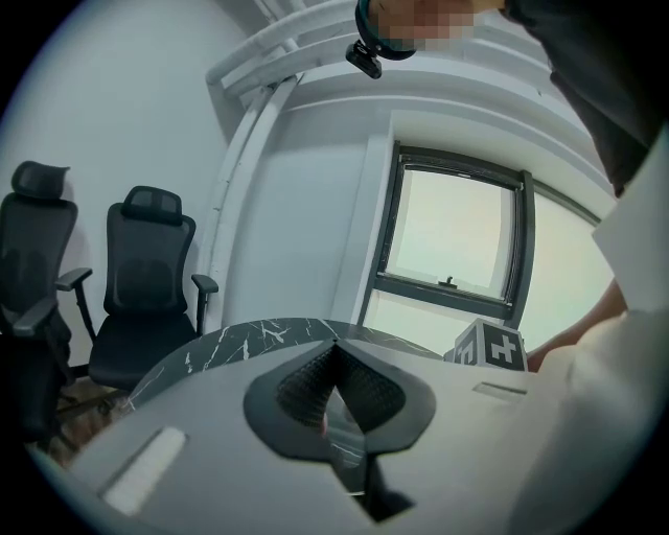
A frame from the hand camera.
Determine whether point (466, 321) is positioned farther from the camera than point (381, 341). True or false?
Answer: True.
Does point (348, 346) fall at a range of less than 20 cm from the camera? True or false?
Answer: True.
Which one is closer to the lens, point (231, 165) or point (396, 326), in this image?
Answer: Point (231, 165).
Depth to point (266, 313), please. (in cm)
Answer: About 83.0 cm.
